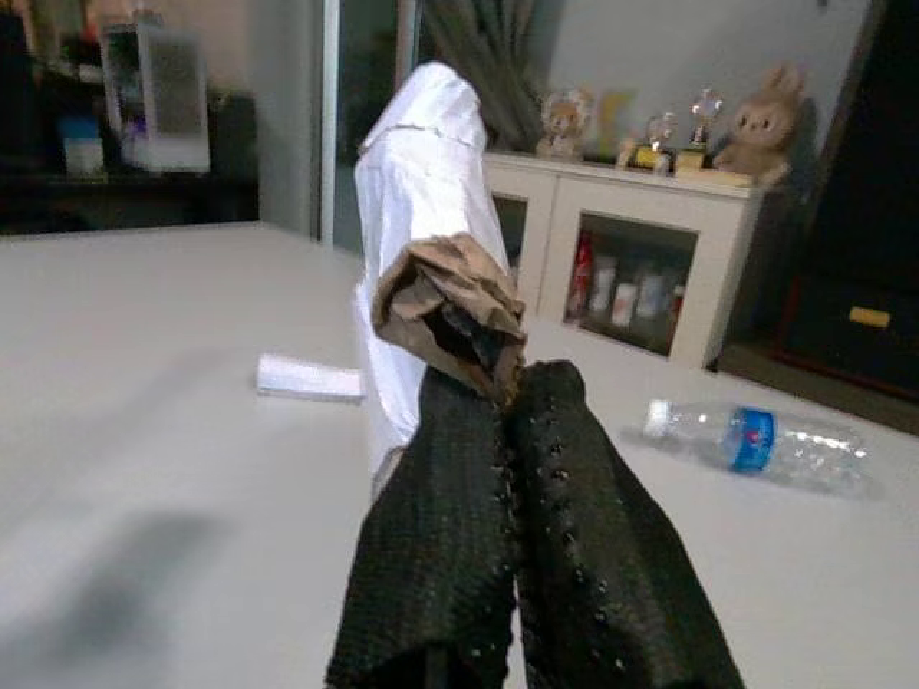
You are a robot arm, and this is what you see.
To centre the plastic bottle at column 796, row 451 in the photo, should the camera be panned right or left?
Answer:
right
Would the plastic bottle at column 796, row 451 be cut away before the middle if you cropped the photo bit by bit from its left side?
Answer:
no
